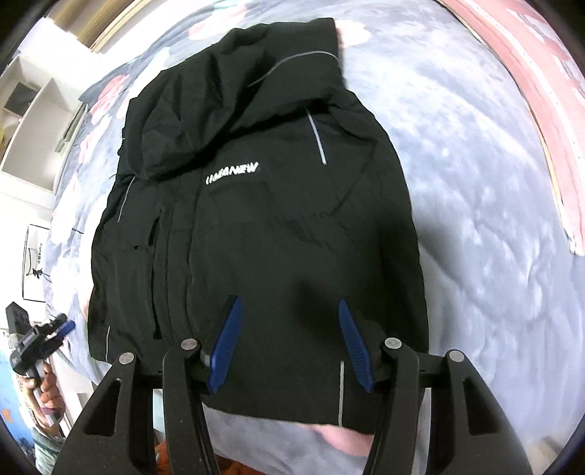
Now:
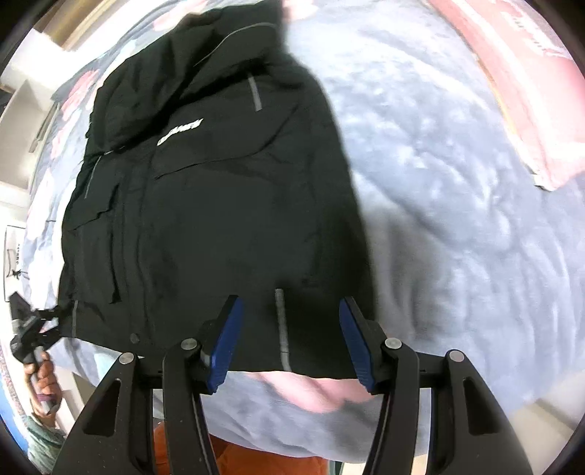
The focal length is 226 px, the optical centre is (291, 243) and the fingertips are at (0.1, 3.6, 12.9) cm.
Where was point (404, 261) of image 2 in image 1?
[452, 333]
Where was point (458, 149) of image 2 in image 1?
[511, 222]
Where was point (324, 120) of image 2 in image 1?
[393, 184]
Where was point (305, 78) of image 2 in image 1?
[371, 129]
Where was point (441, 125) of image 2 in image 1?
[499, 195]
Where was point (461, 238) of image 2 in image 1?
[501, 311]
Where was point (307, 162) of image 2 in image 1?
[374, 233]
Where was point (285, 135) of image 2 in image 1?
[353, 200]
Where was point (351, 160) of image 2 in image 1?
[416, 233]
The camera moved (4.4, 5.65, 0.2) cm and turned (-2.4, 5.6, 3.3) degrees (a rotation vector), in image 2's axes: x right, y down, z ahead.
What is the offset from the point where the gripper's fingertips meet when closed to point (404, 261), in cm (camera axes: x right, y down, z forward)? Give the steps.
Match in image 1: (452, 333)
Lens distortion: too large to triangulate
Depth ≈ 17.3 cm
Right of the camera ≈ 9.6 cm
Down from the camera ≈ 1.5 cm
From the fingertips = (right, down, depth) − fingertips = (9.6, 1.5, 17.3) − (0.1, 3.6, 12.9) = (9.5, -2.1, 4.4) cm
Between the fingers? no
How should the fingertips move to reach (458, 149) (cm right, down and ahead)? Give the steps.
Match in image 1: (511, 222)
Lens distortion: too large to triangulate
Depth ≈ 17.6 cm
Right of the camera ≈ 17.9 cm
Down from the camera ≈ -10.0 cm
From the fingertips = (right, down, depth) − fingertips = (17.9, -10.0, 17.6) − (0.1, 3.6, 12.9) = (17.8, -13.6, 4.7) cm
Between the fingers? no
